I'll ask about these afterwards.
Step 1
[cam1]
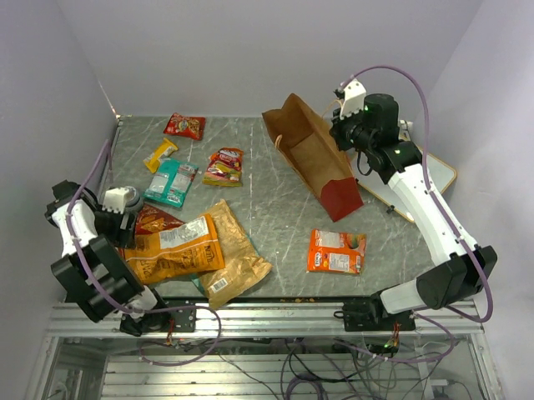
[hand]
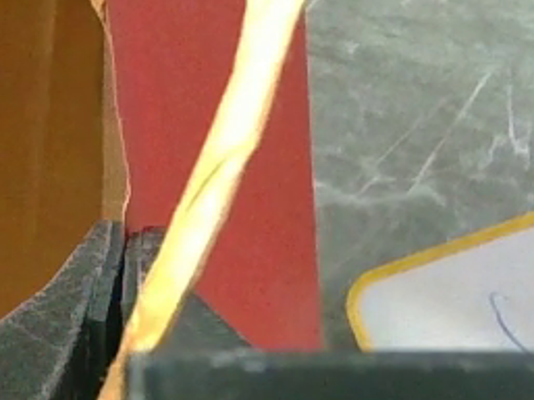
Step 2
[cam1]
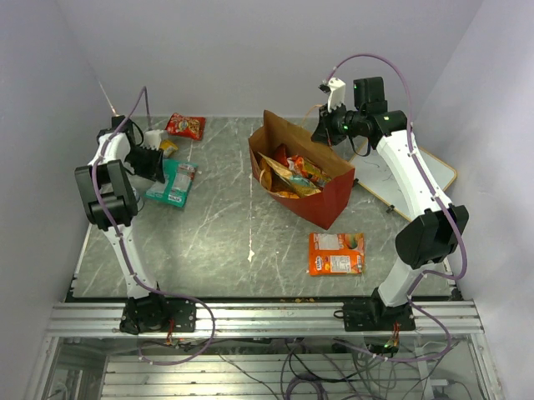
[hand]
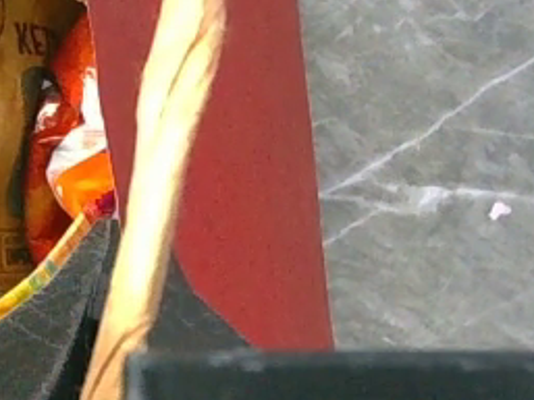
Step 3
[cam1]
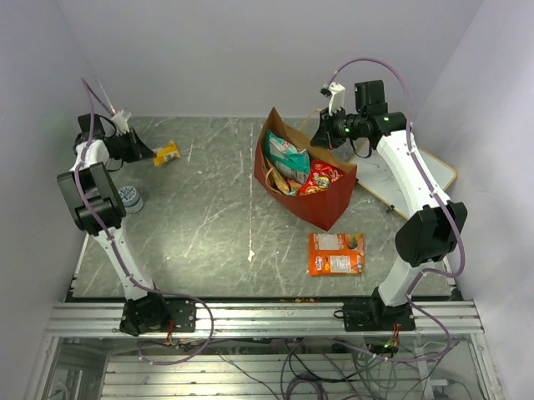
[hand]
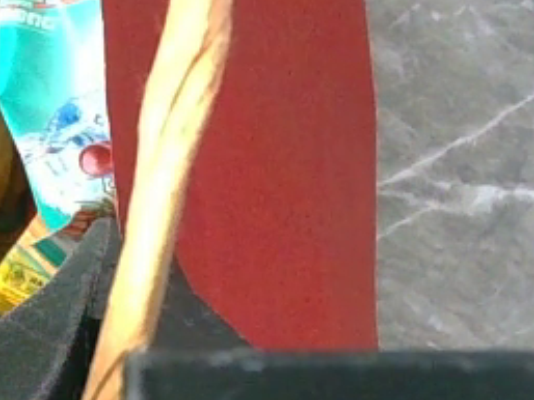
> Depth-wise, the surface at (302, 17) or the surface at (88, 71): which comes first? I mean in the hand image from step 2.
The surface at (88, 71).
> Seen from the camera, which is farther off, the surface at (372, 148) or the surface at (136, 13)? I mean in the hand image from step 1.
The surface at (372, 148).
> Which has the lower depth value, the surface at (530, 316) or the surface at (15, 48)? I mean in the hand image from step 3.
The surface at (15, 48).
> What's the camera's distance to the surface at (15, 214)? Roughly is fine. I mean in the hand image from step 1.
314 millimeters.
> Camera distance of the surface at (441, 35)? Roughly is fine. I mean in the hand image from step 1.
524 millimeters.
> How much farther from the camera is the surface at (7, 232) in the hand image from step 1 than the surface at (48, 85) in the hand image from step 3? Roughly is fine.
112 millimeters.
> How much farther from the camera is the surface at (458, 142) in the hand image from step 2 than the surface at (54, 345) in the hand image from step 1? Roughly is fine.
323 millimeters.
